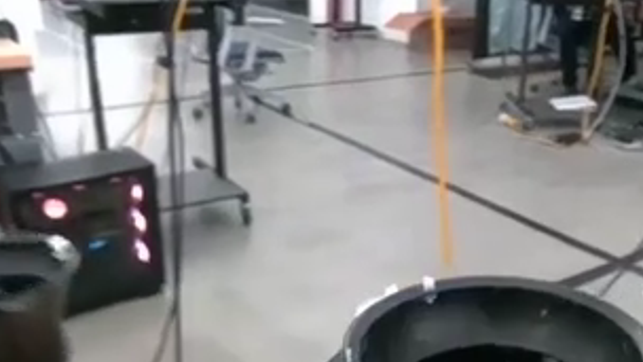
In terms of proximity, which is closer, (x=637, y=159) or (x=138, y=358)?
(x=138, y=358)

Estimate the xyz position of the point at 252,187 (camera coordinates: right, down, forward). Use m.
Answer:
(-0.350, 0.037, 3.673)

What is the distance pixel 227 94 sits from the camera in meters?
5.120

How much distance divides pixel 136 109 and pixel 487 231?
1928 millimetres

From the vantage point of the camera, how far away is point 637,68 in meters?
4.890

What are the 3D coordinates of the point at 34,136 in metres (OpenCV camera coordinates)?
(-1.012, -0.154, 2.575)

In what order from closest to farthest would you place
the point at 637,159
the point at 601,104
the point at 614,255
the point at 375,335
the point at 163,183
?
1. the point at 375,335
2. the point at 614,255
3. the point at 163,183
4. the point at 637,159
5. the point at 601,104

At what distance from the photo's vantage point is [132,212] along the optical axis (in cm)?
249.0

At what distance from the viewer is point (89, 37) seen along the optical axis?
9.118 feet

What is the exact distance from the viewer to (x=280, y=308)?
98.56 inches

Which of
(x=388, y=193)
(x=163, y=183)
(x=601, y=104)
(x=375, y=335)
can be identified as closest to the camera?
(x=375, y=335)

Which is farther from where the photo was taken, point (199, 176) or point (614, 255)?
point (199, 176)

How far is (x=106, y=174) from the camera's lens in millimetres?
2407

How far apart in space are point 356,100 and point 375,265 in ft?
9.157

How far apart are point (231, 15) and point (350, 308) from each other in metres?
1.474

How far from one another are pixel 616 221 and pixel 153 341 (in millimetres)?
2264

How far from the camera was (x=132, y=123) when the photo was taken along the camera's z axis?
3.649 metres

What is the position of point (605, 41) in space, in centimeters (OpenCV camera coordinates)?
(207.7, -102.0, 483.8)

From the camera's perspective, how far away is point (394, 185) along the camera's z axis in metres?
3.690

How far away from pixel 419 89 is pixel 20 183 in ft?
12.776

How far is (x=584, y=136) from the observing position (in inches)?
181.41

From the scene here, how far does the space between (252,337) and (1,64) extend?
1.221m
